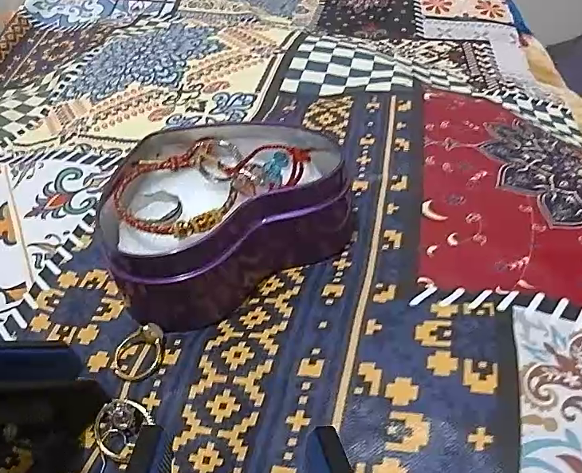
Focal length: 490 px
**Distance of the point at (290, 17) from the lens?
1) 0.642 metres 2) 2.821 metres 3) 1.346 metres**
1

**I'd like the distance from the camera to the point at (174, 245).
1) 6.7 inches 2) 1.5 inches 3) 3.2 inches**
1

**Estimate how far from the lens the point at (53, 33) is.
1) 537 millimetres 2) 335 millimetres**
1

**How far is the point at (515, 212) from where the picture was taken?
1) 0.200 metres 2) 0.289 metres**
1

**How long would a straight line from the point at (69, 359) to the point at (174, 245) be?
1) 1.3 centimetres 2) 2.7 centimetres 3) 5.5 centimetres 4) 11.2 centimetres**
3

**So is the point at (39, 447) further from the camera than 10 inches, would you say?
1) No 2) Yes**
1

